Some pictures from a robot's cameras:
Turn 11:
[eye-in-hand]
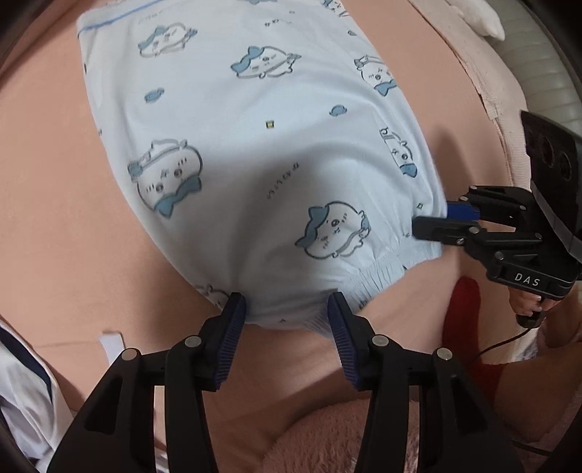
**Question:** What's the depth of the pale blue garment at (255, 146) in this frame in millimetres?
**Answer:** Depth: 115 millimeters.

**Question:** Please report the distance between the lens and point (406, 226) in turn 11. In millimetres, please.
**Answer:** 132 millimeters.

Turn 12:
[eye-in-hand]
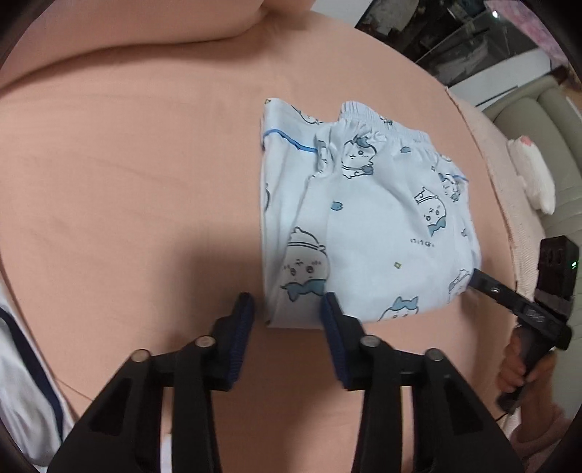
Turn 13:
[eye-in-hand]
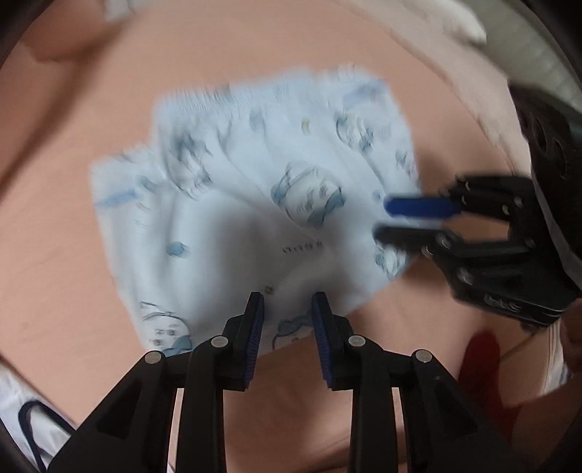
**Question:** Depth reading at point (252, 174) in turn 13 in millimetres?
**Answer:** Around 157 millimeters.

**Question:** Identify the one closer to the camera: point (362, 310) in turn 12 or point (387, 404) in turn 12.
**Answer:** Point (387, 404) in turn 12 is closest.

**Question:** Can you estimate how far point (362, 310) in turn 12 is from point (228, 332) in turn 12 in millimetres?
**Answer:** About 86 millimeters apart.

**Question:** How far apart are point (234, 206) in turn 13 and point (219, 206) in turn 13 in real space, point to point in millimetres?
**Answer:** About 10 millimeters apart.

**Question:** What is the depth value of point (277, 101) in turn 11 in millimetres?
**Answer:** That's 114 millimeters.

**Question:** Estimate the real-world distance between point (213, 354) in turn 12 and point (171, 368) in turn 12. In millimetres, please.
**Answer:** approx 17 millimeters

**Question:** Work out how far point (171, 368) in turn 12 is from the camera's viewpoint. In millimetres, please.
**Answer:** 61 millimeters, roughly.

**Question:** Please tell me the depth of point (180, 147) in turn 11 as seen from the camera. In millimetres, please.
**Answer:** 108 millimeters or so.

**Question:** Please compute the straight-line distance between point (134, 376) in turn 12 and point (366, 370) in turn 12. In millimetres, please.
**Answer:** Around 80 millimeters.

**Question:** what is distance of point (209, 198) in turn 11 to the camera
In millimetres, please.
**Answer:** That's 116 millimeters.

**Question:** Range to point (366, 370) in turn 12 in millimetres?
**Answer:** The camera is 66 millimeters from point (366, 370) in turn 12.

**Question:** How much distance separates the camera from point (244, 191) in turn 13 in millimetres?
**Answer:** Around 156 millimeters.

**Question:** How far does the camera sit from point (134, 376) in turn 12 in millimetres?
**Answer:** Roughly 51 millimeters from the viewpoint.

